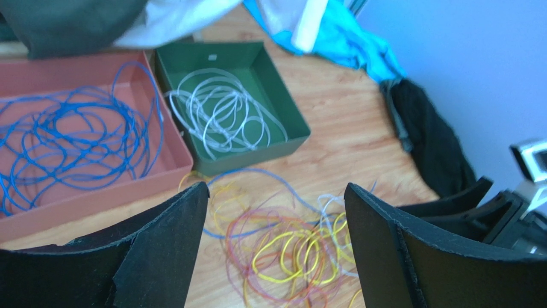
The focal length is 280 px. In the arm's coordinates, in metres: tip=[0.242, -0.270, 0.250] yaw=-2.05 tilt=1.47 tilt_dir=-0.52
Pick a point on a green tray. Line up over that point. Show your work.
Green tray: at (257, 155)
Going straight down, the gripper lands at: (201, 272)
Error right in the image: about 0.048 m
Error up in the image: about 0.155 m
Image right, in the arm's axes = (cos(yaw), sin(yaw)) = (cos(-2.05), sin(-2.05)) = (-0.461, -0.887)
Image up, in the arm's axes = (-sin(yaw), cos(yaw)) = (0.887, -0.461)
Move = error right * image right + error up * image up = 0.048 * (-0.461, -0.887) + 0.155 * (0.887, -0.461) = (0.115, -0.114) m
New position = tip + move = (0.242, -0.270) + (0.115, -0.114) = (0.357, -0.384) m
Length of the move = sqrt(0.115^2 + (-0.114)^2) = 0.162 m
Lined up before moving (within 0.02 m)? 0.162 >= 0.02, so no
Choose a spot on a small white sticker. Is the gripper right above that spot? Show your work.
Small white sticker: at (212, 57)
Going straight down, the gripper lands at: (201, 272)
Error right in the image: about -0.042 m (as if seen from straight overhead; perspective puts the point's pixel right of the landing spot)
Error up in the image: about 0.324 m
Image right, in the arm's axes = (cos(yaw), sin(yaw)) = (cos(-2.05), sin(-2.05)) = (-0.461, -0.887)
Image up, in the arm's axes = (-sin(yaw), cos(yaw)) = (0.887, -0.461)
Move = error right * image right + error up * image up = -0.042 * (-0.461, -0.887) + 0.324 * (0.887, -0.461) = (0.307, -0.112) m
New position = tip + move = (0.242, -0.270) + (0.307, -0.112) = (0.549, -0.382) m
Length of the move = sqrt(0.307^2 + (-0.112)^2) = 0.327 m
Lined up (within 0.02 m)? 0.327 >= 0.02, so no
